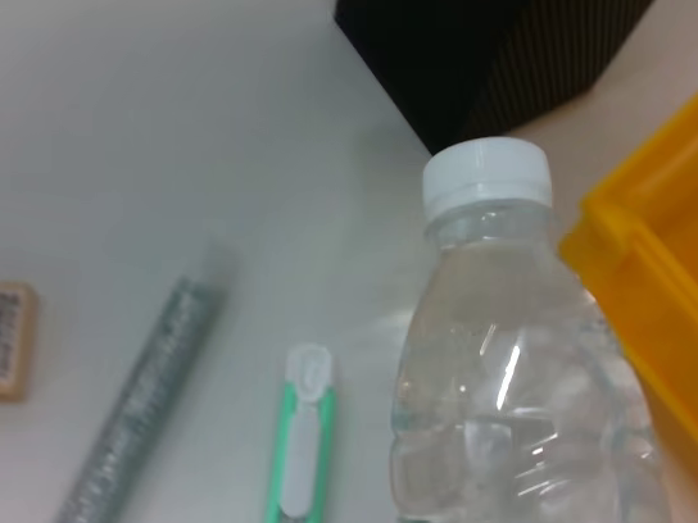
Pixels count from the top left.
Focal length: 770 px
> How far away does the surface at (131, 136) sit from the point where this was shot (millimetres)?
258 mm
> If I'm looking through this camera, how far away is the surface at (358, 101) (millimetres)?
277 mm
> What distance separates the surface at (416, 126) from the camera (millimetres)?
272 mm
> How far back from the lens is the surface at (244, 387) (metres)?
0.232 m
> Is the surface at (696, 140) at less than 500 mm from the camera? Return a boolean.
true
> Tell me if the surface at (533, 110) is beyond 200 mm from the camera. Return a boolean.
true
